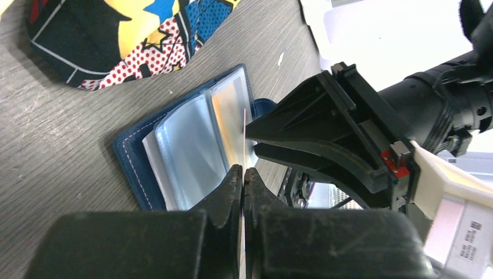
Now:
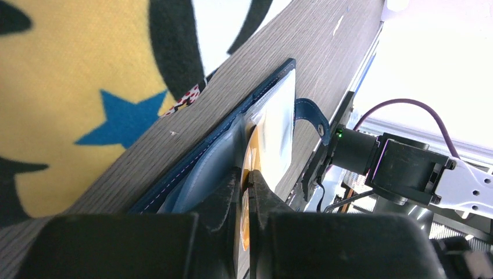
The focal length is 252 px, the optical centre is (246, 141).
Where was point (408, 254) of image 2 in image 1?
on the gripper
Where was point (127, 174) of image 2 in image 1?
[144, 108]
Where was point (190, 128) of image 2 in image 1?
[182, 93]
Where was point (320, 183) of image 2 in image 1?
[303, 198]
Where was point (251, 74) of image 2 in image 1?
[219, 71]
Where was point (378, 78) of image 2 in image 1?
hidden
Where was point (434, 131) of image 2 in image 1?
hidden
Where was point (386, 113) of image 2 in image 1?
hidden
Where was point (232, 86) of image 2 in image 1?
[206, 75]
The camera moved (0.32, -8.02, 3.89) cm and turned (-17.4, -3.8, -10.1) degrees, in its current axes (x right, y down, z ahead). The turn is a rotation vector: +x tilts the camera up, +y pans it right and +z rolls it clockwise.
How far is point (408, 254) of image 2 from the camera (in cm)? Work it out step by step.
In image 1: it moves with the camera, so can't triangulate
Depth ≈ 3.0 cm
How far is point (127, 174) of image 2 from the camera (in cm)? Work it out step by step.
In image 1: (144, 108)
Lens distortion: small
With the camera's turn undone = (144, 108) rotated by (17.4, 3.8, 10.1) degrees = (169, 8)
Shift in y = 8 − 174 = -166 px
Pixels from centre = 8 − 141 = -133 px
Depth = (focal length × move down − pixels from centre × move ahead) ÷ shift = (252 × (-8.02) − (-133) × 3.89) ÷ (-166) = (-2021.04 − (-517.37)) ÷ (-166) = -1503.67 ÷ (-166) = 9.1 cm
